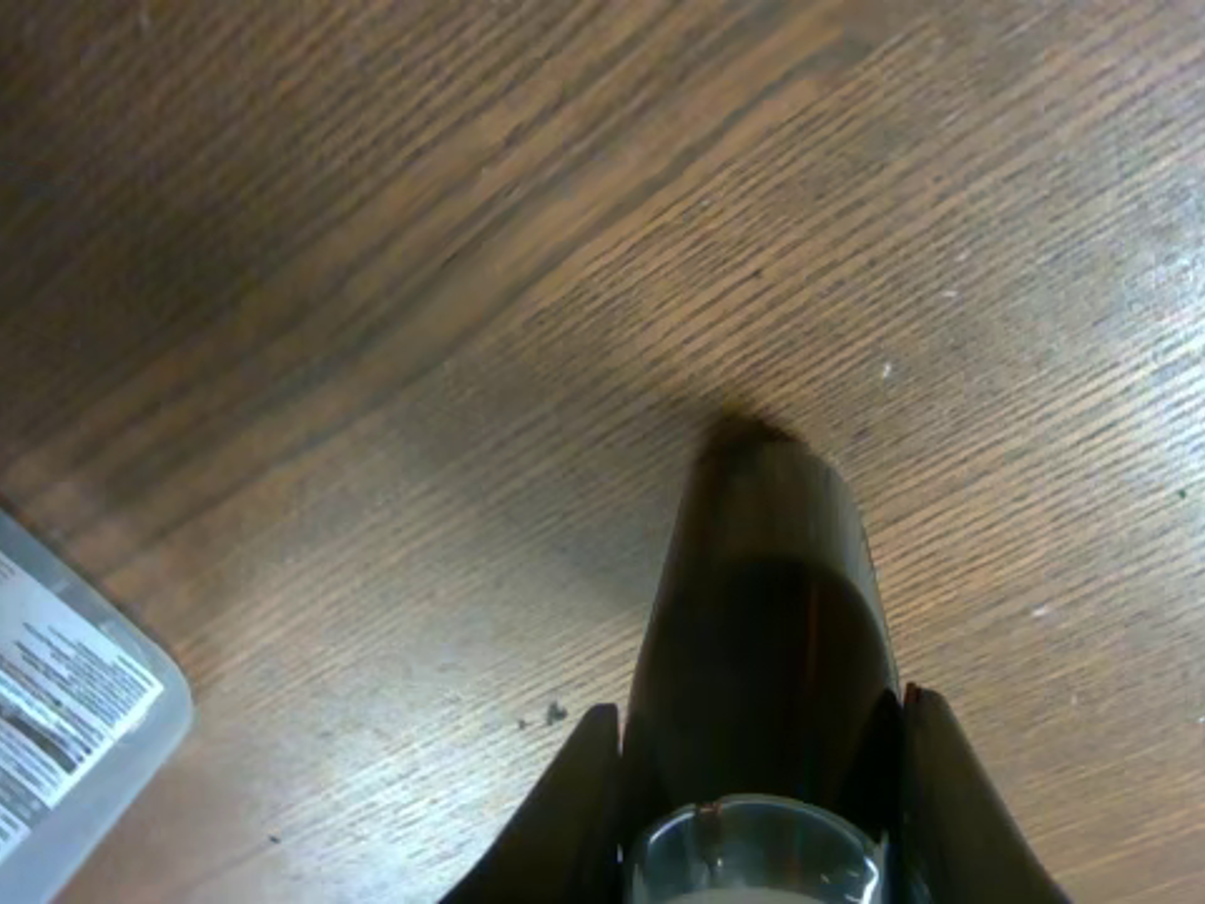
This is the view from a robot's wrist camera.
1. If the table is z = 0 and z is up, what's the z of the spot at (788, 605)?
54 mm
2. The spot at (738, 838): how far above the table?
86 mm
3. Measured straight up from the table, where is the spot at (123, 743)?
25 mm
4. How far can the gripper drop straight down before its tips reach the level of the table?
65 mm
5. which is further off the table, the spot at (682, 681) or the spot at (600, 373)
The spot at (682, 681)
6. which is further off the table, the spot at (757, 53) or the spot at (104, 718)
The spot at (104, 718)
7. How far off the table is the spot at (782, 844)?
86 mm
